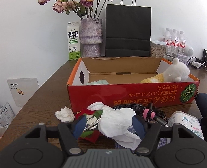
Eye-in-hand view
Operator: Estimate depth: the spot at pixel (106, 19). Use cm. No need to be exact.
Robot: Its depth is about 56 centimeters.
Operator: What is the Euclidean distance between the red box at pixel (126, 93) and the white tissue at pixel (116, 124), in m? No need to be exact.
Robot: Somewhere around 0.08 meters.
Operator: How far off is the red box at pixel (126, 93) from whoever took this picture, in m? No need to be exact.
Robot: Looks like 0.22 meters.
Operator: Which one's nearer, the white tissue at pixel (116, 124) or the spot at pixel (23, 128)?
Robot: It's the white tissue at pixel (116, 124).
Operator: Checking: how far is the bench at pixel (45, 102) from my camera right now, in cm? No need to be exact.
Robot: Maybe 28 centimeters.
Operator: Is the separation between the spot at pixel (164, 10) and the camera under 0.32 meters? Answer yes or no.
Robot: no
